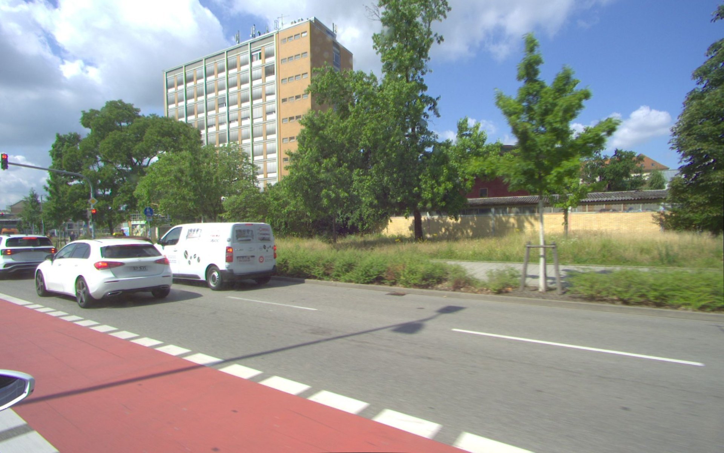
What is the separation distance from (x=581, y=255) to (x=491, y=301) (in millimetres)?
7680

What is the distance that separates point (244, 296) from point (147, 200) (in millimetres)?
21730

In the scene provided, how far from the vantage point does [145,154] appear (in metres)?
51.9

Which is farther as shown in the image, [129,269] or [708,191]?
[708,191]

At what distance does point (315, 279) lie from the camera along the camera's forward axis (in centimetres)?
1210

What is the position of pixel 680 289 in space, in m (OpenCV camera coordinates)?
(6.11, 1.03, 7.12)

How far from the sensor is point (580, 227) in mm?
26225

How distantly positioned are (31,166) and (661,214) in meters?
39.0

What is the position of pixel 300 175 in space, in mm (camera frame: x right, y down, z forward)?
(-3100, -2758, 18417)

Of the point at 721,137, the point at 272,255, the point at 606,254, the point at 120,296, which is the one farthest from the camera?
the point at 721,137

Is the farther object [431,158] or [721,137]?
[431,158]

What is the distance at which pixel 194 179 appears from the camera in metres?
16.6

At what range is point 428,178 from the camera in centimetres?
2004

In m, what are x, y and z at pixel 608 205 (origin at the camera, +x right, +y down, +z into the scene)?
(16.88, -1.84, 25.37)

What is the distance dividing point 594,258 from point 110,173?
58.0m

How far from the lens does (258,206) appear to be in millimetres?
32399

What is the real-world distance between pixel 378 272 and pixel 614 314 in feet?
18.6

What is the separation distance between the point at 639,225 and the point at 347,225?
22189mm

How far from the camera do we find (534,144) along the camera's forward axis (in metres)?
8.24

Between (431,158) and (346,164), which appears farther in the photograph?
(431,158)

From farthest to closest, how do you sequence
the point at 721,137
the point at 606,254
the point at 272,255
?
the point at 721,137
the point at 606,254
the point at 272,255

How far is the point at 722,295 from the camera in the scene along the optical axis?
23.1 ft

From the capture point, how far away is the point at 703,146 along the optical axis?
48.0 feet
